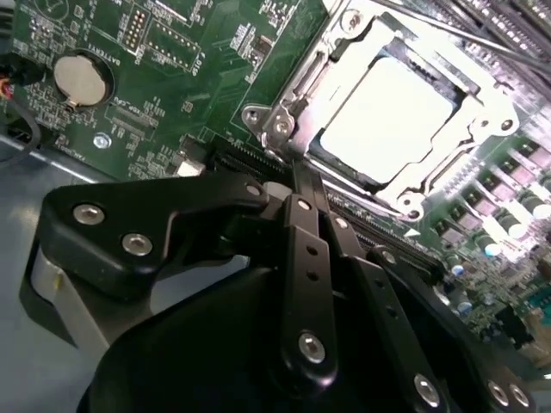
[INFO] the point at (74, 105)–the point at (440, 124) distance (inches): 5.9
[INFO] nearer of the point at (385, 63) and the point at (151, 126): point at (385, 63)
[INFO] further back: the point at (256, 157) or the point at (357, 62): point at (256, 157)
